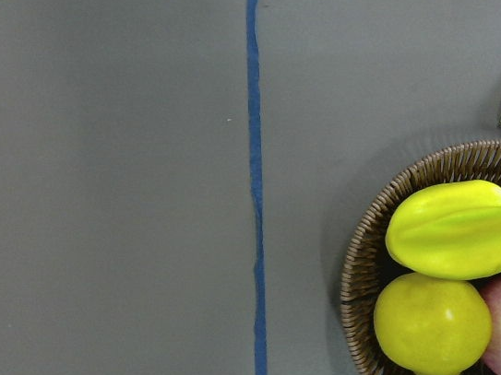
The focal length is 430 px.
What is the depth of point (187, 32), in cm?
35.2
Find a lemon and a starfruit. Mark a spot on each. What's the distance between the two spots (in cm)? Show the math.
Lemon: at (432, 322), depth ~ 27.9 cm
Starfruit: at (454, 230), depth ~ 28.7 cm
Gap in the image plane ~ 6.1 cm
Depth gap = 28.7 - 27.9 = 0.8 cm
Total distance = sqrt(gap in the image plane**2 + depth gap**2) = sqrt(6.1**2 + 0.8**2) = 6.2 cm
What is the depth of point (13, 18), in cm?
34.6
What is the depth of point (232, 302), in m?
0.349
